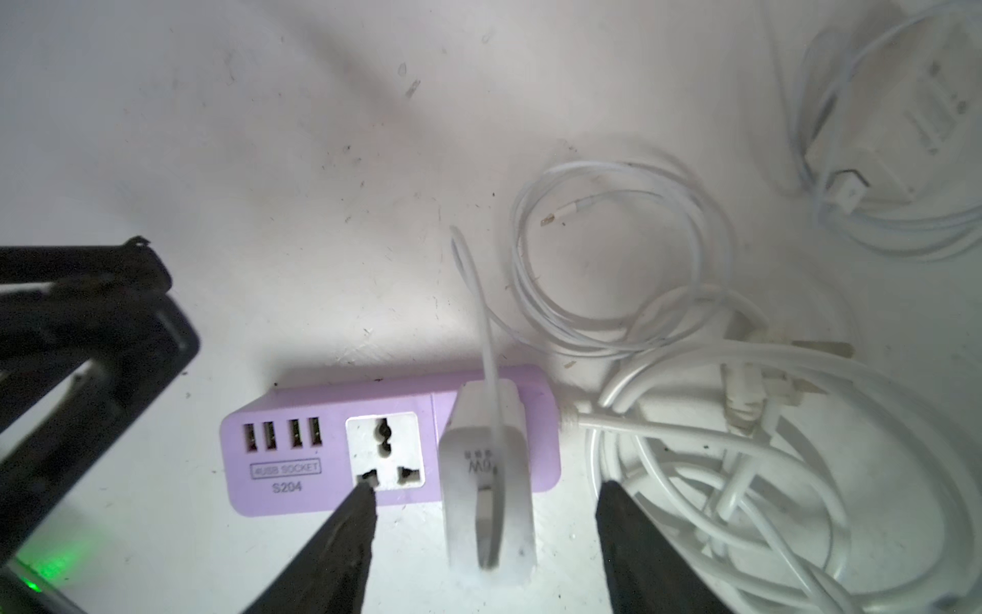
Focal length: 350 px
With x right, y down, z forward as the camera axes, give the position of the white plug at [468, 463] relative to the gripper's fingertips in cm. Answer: (-0.5, -0.3, 1.3)
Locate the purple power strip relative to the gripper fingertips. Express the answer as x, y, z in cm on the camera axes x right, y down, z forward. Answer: (-8.1, 2.2, 6.7)
